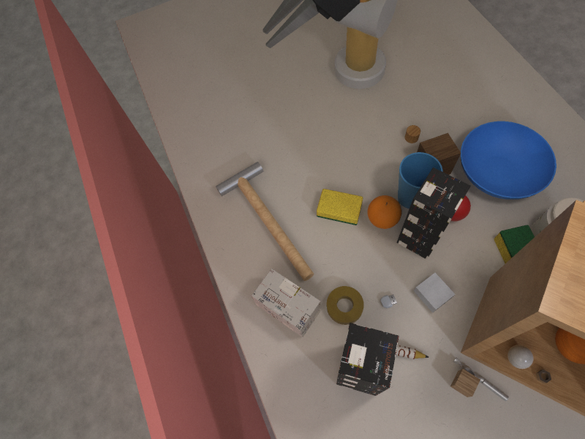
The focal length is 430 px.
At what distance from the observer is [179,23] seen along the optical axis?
122.5cm

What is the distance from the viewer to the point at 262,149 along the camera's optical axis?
3.347 ft

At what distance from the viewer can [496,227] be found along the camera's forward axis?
89.3 cm

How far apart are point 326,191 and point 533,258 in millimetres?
428

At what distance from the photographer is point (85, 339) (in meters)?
1.818

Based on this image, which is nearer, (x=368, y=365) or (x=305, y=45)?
(x=368, y=365)

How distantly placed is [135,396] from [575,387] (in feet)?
5.000

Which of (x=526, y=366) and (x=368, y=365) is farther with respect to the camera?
(x=526, y=366)

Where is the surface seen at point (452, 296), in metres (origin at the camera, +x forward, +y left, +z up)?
(0.812, -0.301, -0.145)

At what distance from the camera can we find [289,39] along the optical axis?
3.828ft

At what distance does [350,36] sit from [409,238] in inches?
18.92

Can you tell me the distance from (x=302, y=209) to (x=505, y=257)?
0.420 m

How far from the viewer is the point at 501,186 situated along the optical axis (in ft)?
3.040

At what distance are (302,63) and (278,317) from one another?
674mm

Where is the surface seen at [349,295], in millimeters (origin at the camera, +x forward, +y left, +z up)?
(836, -110, -148)

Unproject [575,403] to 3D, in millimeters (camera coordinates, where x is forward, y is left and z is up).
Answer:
(729, -480, -311)

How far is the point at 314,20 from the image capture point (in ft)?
3.905

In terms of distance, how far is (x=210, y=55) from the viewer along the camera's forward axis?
45.82 inches

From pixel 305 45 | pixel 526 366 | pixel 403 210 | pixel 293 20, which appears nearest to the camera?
pixel 293 20

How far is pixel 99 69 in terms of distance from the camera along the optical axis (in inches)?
97.72

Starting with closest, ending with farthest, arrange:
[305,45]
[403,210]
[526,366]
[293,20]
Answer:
[293,20] → [526,366] → [403,210] → [305,45]

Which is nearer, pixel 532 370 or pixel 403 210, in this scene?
pixel 532 370

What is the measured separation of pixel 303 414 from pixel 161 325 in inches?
12.43
